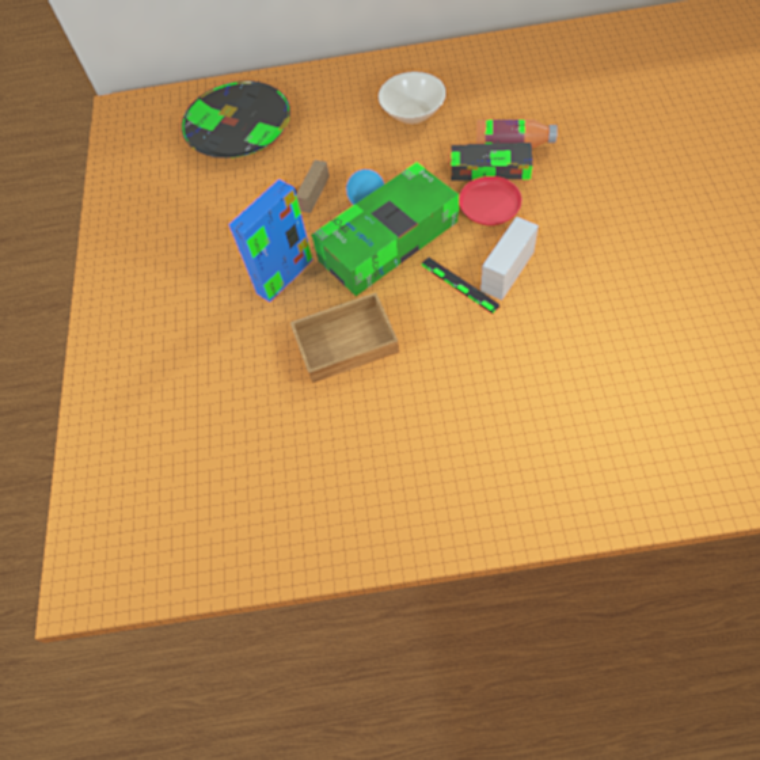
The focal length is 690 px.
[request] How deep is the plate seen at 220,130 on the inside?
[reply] about 17 mm
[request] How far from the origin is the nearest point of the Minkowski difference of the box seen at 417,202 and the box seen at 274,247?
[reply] about 8 mm
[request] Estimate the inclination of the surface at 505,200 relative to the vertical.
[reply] about 90°
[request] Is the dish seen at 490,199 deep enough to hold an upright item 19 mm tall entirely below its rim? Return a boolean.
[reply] false
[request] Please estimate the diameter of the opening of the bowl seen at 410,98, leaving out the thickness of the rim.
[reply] about 118 mm
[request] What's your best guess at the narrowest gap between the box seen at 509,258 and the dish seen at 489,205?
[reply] about 39 mm
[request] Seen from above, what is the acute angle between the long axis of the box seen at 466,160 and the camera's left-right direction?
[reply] about 3°
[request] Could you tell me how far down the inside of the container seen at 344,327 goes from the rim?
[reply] about 29 mm
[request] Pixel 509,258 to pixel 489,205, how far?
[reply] about 178 mm
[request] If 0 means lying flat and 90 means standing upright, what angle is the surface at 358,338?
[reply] about 0°
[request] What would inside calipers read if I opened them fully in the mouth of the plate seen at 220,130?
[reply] about 207 mm
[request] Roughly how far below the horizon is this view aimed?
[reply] about 61°
